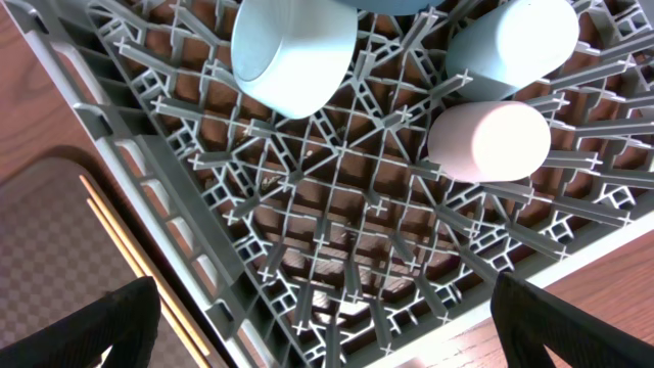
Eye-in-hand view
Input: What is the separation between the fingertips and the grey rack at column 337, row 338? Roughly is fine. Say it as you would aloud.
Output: twenty-seven centimetres
